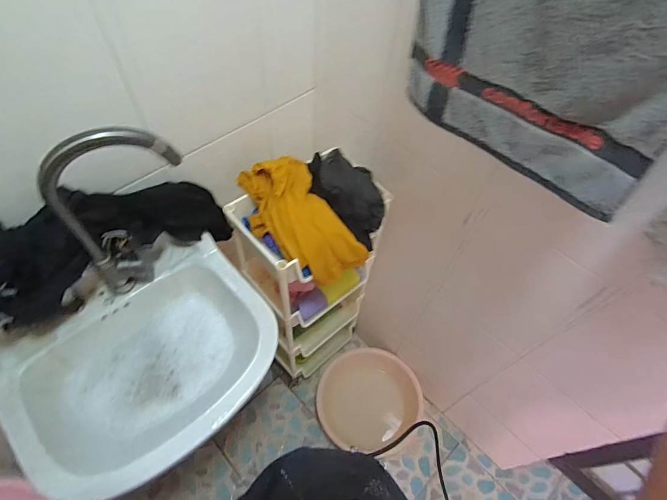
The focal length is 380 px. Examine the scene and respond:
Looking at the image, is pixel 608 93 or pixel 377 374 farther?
pixel 377 374

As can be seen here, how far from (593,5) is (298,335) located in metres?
1.113

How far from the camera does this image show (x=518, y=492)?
1455mm

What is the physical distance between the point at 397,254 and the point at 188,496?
1.211 metres

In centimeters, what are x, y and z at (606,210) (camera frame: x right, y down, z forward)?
(32.0, -4.6, 45.6)

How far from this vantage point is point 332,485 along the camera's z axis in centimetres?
46.6

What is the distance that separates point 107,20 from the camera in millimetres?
545

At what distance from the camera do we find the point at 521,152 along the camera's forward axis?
496mm

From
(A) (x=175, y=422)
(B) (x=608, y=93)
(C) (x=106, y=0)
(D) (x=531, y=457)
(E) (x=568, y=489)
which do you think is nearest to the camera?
(B) (x=608, y=93)

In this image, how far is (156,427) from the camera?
69.0 centimetres

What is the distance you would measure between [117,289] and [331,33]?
0.714 m

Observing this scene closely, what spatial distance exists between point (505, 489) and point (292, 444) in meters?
0.822

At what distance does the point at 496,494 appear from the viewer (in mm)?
1411

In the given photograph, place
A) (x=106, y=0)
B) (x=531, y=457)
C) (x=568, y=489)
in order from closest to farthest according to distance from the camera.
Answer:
1. (x=106, y=0)
2. (x=531, y=457)
3. (x=568, y=489)

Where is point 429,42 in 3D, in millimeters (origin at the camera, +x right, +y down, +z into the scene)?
(121, -265, 497)

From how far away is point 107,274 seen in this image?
0.753m

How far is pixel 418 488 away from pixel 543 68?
148.0 centimetres

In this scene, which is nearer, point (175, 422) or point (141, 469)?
point (141, 469)

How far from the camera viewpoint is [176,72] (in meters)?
0.675

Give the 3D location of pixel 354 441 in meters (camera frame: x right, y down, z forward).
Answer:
(0.071, 0.683, 1.349)

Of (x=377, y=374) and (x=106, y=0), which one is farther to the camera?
(x=377, y=374)

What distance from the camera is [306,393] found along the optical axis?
1.564 m

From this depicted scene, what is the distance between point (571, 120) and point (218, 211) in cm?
67.1
